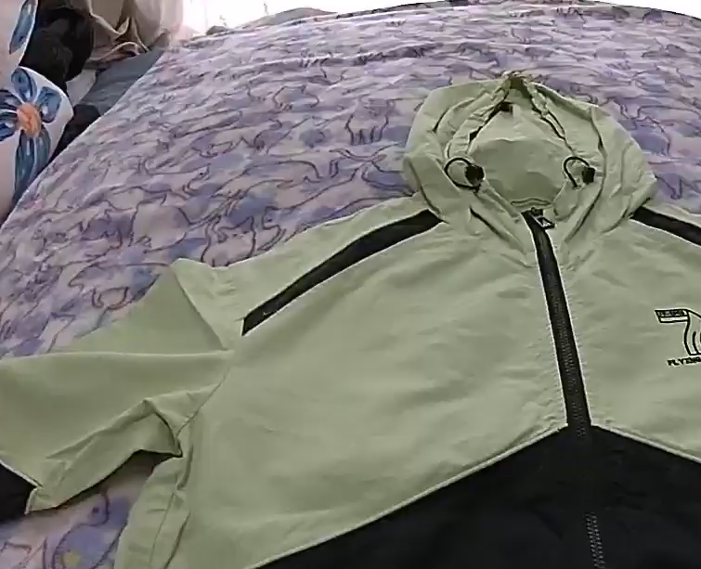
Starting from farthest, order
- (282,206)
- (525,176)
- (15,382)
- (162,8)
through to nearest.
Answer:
(162,8)
(282,206)
(525,176)
(15,382)

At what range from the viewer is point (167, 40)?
1.363 meters

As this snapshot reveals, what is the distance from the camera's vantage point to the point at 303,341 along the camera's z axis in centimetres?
42.0

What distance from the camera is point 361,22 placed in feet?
3.843

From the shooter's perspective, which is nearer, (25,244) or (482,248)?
(482,248)

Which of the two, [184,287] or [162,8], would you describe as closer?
[184,287]

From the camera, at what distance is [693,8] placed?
3.764 ft

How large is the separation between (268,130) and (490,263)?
40.9 centimetres

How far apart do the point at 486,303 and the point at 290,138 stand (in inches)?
15.72

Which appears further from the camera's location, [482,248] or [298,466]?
[482,248]

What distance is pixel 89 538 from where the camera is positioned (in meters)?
0.317

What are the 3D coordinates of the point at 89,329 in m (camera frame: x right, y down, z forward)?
(-0.249, 0.031, 0.505)

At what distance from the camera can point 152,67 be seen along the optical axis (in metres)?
1.187

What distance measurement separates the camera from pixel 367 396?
1.211 feet

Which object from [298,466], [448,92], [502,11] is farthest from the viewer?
[502,11]

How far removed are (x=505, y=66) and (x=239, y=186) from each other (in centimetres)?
44.5

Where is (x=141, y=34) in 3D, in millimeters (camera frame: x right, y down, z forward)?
(-551, -673, 1327)

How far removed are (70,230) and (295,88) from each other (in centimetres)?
39.3

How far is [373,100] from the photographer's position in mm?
776

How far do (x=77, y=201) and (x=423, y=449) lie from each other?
0.623 meters

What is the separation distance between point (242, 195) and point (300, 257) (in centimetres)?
16.0

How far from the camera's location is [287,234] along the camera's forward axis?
0.569m

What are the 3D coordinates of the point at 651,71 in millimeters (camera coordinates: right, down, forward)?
(454, -371, 785)
